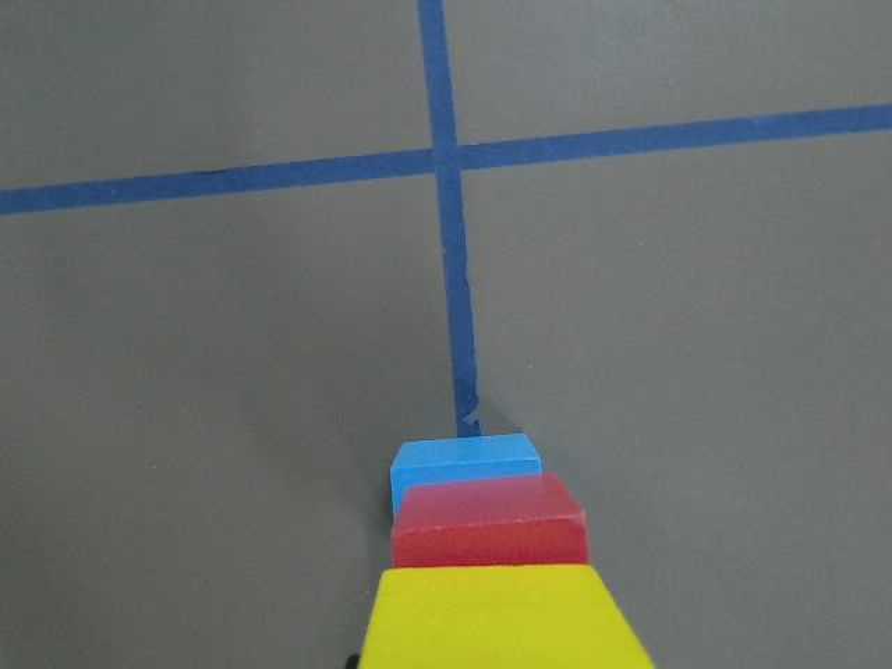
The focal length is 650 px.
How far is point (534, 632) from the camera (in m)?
0.132
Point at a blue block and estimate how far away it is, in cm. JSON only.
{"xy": [435, 460], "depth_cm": 21.5}
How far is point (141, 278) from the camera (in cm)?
26.4
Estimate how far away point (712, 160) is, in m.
0.256
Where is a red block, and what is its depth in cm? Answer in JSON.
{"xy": [512, 519], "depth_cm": 16.7}
